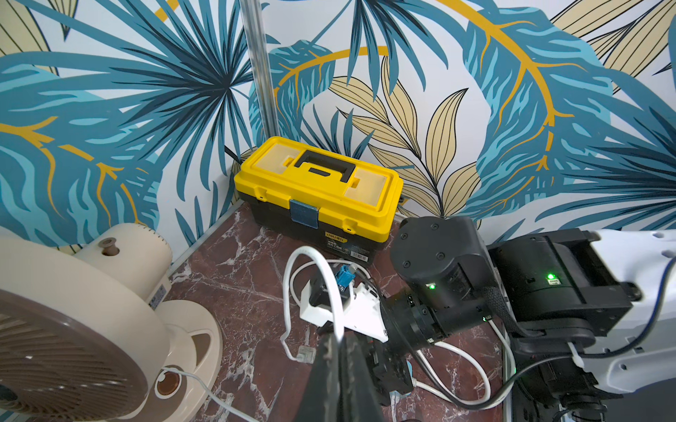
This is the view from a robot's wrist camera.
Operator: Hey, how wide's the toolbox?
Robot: 21.3 centimetres
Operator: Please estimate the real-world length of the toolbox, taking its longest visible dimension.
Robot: 35.2 centimetres
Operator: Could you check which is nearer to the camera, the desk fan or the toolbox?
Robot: The desk fan
